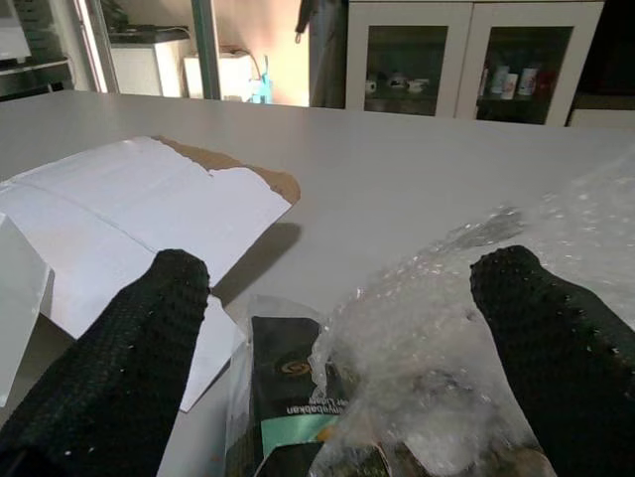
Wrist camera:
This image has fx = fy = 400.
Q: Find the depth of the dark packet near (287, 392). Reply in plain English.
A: The camera sees the dark packet near (287, 392) at a depth of 5.1 in.
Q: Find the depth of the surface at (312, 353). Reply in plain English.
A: The camera sees the surface at (312, 353) at a depth of 5.7 in.
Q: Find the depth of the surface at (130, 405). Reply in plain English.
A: The camera sees the surface at (130, 405) at a depth of 2.4 in.
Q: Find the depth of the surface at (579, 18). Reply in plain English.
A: The camera sees the surface at (579, 18) at a depth of 38.8 in.
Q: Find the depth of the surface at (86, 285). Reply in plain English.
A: The camera sees the surface at (86, 285) at a depth of 7.1 in.
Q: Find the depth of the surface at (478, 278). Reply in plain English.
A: The camera sees the surface at (478, 278) at a depth of 4.0 in.
